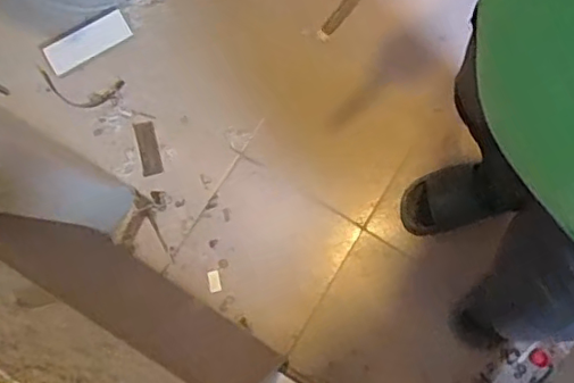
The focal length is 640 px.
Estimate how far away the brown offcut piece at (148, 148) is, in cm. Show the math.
Endpoints: (142, 120), (154, 176)
Actual size ≈ 12.1 cm
Apparent size = √((154 - 142)² + (176 - 120)²) = 57 px
Depth = focal length · actual size / apparent size = 640 · 12.1 / 57 = 135.9 cm
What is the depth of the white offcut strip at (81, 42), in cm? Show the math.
Endpoints: (47, 65), (127, 20)
Actual size ≈ 20.0 cm
Apparent size = √((127 - 47)² + (65 - 20)²) = 92 px
Depth = focal length · actual size / apparent size = 640 · 20.0 / 92 = 139.1 cm
